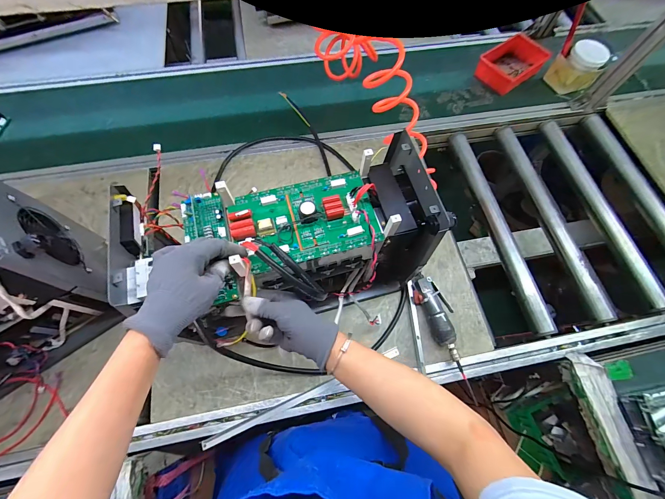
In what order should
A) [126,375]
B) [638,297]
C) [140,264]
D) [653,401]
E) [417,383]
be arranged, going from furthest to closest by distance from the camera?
[638,297] → [653,401] → [140,264] → [417,383] → [126,375]

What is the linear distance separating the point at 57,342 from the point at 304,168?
0.656m

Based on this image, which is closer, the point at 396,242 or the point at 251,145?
the point at 396,242

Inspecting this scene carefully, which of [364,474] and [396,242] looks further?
[396,242]

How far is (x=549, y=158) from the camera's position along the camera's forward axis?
108.0cm

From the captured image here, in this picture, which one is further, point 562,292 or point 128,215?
point 562,292

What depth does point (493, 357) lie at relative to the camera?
61.1 centimetres

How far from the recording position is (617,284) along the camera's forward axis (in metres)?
0.815

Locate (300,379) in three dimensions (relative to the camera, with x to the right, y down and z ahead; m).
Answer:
(-0.065, 0.259, 0.586)

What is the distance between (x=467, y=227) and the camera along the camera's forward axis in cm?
155.3

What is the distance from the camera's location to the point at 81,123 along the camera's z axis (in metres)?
0.831

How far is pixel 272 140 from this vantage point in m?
0.818

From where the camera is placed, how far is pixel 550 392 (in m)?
0.896

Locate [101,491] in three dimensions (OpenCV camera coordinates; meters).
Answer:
(-0.201, 0.210, 0.255)

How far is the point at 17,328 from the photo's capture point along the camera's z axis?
0.551 metres

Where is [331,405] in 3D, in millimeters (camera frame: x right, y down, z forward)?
(-2, 304, 572)

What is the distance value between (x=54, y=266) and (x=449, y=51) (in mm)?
1110

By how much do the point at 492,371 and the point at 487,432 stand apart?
1.129ft

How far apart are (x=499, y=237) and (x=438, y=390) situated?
556mm

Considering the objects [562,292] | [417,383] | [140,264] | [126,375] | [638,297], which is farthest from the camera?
[562,292]

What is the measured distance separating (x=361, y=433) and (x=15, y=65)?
1397mm

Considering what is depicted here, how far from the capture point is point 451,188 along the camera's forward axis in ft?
5.213

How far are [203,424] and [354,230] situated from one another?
483mm
